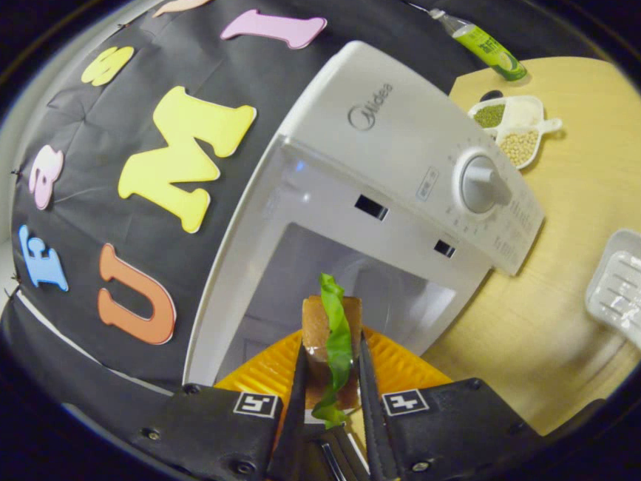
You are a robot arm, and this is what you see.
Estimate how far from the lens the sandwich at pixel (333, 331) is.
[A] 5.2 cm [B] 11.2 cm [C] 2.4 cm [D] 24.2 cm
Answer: B
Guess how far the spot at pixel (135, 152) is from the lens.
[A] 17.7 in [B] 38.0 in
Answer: A
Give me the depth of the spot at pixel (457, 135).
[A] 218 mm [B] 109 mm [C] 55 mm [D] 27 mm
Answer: B
